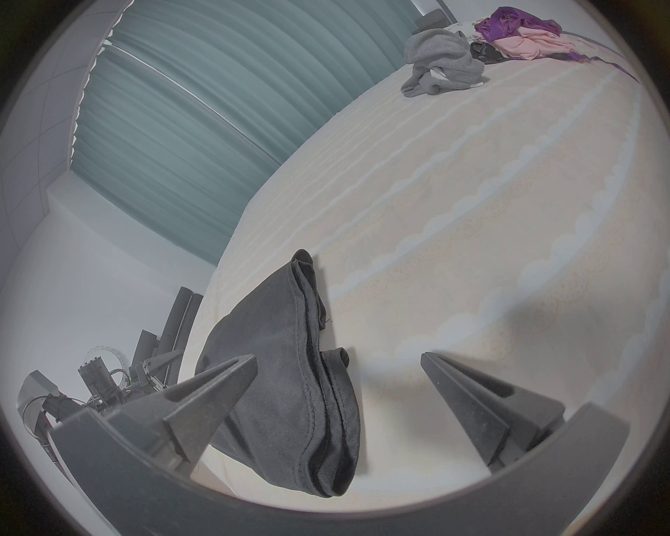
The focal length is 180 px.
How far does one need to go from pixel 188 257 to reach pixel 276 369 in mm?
2463

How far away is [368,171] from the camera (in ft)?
0.790

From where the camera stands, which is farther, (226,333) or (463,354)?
(226,333)

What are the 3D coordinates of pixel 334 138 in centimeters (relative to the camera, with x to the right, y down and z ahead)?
(-0.1, -41.9, 50.6)

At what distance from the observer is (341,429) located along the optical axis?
90 mm

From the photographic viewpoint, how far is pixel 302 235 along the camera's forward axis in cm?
27.8

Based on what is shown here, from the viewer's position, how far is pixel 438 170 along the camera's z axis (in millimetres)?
151

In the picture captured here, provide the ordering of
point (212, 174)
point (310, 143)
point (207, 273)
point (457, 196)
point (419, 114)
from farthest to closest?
1. point (207, 273)
2. point (212, 174)
3. point (310, 143)
4. point (419, 114)
5. point (457, 196)

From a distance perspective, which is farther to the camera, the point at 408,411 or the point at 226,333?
the point at 226,333

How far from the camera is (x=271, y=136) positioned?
117.3 cm

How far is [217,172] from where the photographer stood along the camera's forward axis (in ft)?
4.291

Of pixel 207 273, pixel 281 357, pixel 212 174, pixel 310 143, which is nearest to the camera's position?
pixel 281 357

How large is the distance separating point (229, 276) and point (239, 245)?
0.167m

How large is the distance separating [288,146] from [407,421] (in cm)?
163.1

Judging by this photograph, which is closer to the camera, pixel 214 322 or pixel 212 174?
pixel 214 322

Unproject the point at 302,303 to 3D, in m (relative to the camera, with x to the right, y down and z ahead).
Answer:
(-0.030, 0.032, 0.166)

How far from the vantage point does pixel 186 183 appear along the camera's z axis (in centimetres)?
131.2

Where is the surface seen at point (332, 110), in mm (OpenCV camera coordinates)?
(-20, -1173, 1077)

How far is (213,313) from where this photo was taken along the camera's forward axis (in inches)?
17.65

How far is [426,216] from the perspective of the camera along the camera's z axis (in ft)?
0.457

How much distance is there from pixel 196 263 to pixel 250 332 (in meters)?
2.357

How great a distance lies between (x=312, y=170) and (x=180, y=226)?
82.00 inches

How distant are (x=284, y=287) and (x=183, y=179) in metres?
1.931
